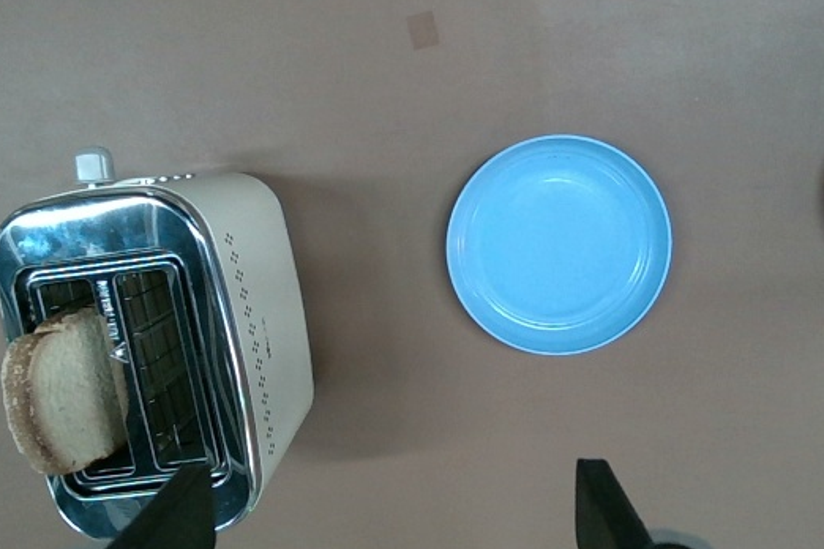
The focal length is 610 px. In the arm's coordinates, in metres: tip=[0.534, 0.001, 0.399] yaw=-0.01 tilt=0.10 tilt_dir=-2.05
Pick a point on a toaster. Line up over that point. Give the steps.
Toaster: pixel (182, 257)
Where the gripper would land: (446, 232)
Offset right in the picture ≈ -0.164 m
Offset up in the picture ≈ 0.013 m, ignoring height (the point only appears below the landing spot because of the viewpoint)
Picture right, in the arm's axes = (cos(yaw), sin(yaw)) = (cos(-0.01), sin(-0.01)) = (1.000, -0.010)
Picture up, in the arm's axes = (-sin(yaw), cos(yaw)) = (0.010, 1.000)
Move = offset right * picture right + offset up * picture up = -0.164 * (1.000, -0.010) + 0.013 * (0.010, 1.000) = (-0.164, 0.015) m
Target = tip + move = (0.534, 0.001) + (-0.164, 0.015) = (0.370, 0.016) m
Distance to move = sqrt((-0.164)^2 + 0.015^2) = 0.165 m
Lined up already (within 0.02 m)? 0.165 >= 0.02, so no
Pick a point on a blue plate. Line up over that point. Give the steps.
Blue plate: pixel (561, 226)
Where the gripper would land: (446, 232)
Offset right in the picture ≈ 0.103 m
Offset up in the picture ≈ 0.001 m
Picture right, in the arm's axes = (cos(yaw), sin(yaw)) = (cos(-0.01), sin(-0.01)) = (1.000, -0.010)
Picture up, in the arm's axes = (-sin(yaw), cos(yaw)) = (0.010, 1.000)
Move = offset right * picture right + offset up * picture up = 0.103 * (1.000, -0.010) + 0.001 * (0.010, 1.000) = (0.103, 0.000) m
Target = tip + move = (0.534, 0.001) + (0.103, 0.000) = (0.637, 0.001) m
Distance to move = sqrt(0.103^2 + 0.000^2) = 0.103 m
Lined up already (within 0.02 m)? 0.103 >= 0.02, so no
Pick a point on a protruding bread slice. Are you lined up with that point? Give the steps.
Protruding bread slice: pixel (62, 384)
Where the gripper would land: (446, 232)
Offset right in the picture ≈ -0.238 m
Offset up in the picture ≈ -0.061 m
Picture right, in the arm's axes = (cos(yaw), sin(yaw)) = (cos(-0.01), sin(-0.01)) = (1.000, -0.010)
Picture up, in the arm's axes = (-sin(yaw), cos(yaw)) = (0.010, 1.000)
Move = offset right * picture right + offset up * picture up = -0.238 * (1.000, -0.010) + (-0.061) * (0.010, 1.000) = (-0.239, -0.059) m
Target = tip + move = (0.534, 0.001) + (-0.239, -0.059) = (0.295, -0.058) m
Distance to move = sqrt((-0.239)^2 + (-0.059)^2) = 0.246 m
Lined up (within 0.02 m)? 0.246 >= 0.02, so no
